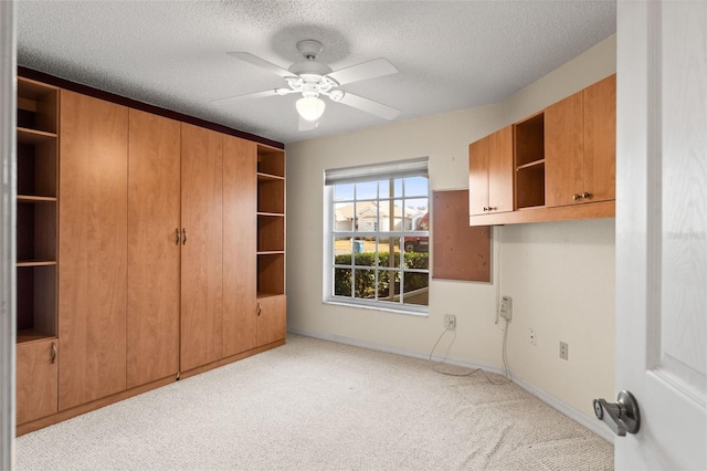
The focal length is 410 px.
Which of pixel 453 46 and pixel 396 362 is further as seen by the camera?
pixel 396 362

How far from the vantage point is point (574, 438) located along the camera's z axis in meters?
2.50

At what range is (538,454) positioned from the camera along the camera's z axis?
2311 mm

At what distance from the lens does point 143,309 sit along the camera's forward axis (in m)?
3.25

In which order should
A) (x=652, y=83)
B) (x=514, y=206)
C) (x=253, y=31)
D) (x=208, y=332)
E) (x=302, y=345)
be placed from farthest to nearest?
1. (x=302, y=345)
2. (x=208, y=332)
3. (x=514, y=206)
4. (x=253, y=31)
5. (x=652, y=83)

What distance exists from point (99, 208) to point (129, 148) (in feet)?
1.69

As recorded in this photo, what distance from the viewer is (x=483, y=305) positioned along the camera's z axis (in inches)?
147

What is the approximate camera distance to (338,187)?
494 centimetres

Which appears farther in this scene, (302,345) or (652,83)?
(302,345)

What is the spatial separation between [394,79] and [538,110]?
1.10 metres

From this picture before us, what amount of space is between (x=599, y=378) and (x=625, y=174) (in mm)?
2235

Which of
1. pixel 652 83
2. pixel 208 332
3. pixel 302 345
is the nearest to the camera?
pixel 652 83

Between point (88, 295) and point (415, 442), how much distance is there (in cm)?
243

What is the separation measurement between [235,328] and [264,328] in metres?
0.39

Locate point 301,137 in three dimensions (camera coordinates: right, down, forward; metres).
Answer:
(-0.62, -1.15, 4.85)

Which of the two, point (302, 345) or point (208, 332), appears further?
point (302, 345)

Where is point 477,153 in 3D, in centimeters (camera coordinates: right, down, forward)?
(100, -66, 331)

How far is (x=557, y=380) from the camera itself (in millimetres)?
2912

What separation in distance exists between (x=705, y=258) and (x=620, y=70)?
49 centimetres

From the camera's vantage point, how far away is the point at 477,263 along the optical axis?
3752mm

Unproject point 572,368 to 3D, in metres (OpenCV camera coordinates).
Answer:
(1.48, 0.90, 2.78)

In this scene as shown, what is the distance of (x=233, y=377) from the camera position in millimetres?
3551

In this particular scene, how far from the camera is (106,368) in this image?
118 inches
